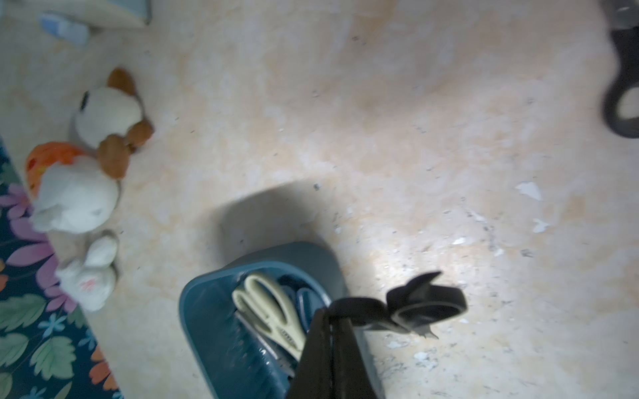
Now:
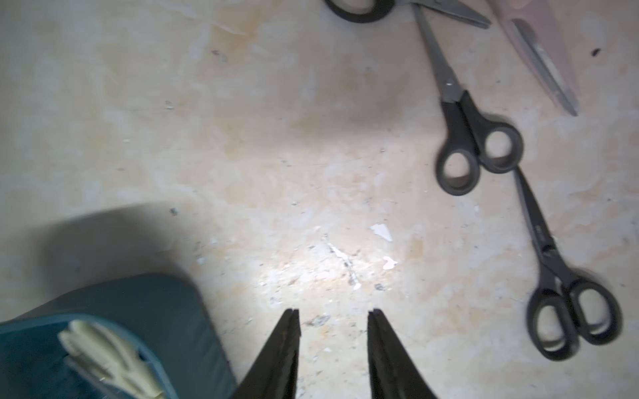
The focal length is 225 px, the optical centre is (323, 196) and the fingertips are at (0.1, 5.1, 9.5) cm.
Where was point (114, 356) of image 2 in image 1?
[275, 310]
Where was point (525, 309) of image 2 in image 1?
out of view
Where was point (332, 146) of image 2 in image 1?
[471, 105]
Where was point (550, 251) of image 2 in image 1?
out of view
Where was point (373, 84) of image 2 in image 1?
[520, 33]
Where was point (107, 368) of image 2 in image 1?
[268, 322]
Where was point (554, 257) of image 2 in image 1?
out of view
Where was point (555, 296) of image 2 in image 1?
out of view
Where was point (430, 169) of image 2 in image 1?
[596, 113]
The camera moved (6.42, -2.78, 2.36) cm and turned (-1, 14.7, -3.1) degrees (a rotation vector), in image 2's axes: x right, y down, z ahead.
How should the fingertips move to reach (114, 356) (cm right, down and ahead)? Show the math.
In image 1: (275, 310)
Lens distortion: small
Without the rotation = (275, 310) rotated by (1, -14.7, 3.1) degrees = (204, 311)
Shift in x = 204 - 114 = 90 px
Pixels from centre = 204 - 323 = -119 px
Depth = (focal length * move right - pixels from centre * move ahead) / shift = (225 * 6.42 - (-119) * 2.36) / 90 = (1444.5 - (-280.84)) / 90 = 1725.34 / 90 = 19.2 cm
Right of the camera ≈ -18.0 cm
Down from the camera ≈ 12.8 cm
From the fingertips = (right, down, depth) - fingertips = (-18.0, 12.8, 19.2) - (0.1, 5.1, 9.5) = (-18.1, 7.7, 9.7) cm
If I closed now, would that point be between the fingertips? no
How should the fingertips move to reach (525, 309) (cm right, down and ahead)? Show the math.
In image 1: out of view, so can't triangulate
Depth by eye ≈ 19.8 cm
Right of the camera ≈ 17.8 cm
Down from the camera ≈ 9.3 cm
From the fingertips = (right, down, depth) - fingertips = (17.8, 9.3, 19.8) - (0.1, 5.1, 9.5) = (17.7, 4.2, 10.3) cm
If I closed now, would that point be between the fingertips? no
